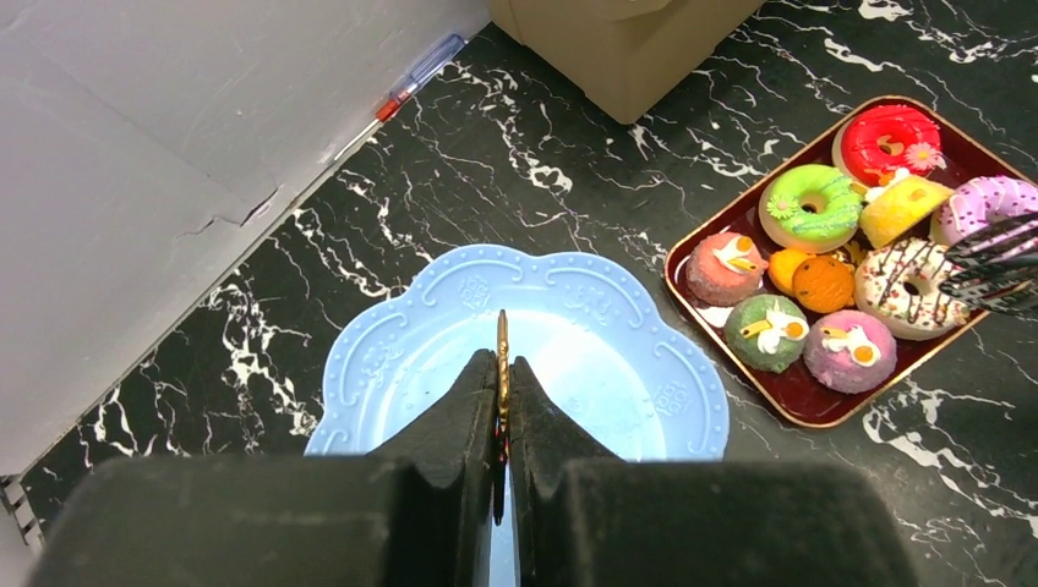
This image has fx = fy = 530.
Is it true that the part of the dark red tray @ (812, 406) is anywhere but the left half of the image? yes
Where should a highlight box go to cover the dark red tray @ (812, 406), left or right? right
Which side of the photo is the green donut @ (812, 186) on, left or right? right
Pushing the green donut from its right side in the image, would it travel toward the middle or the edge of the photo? the middle
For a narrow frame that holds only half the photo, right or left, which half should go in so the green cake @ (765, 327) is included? right
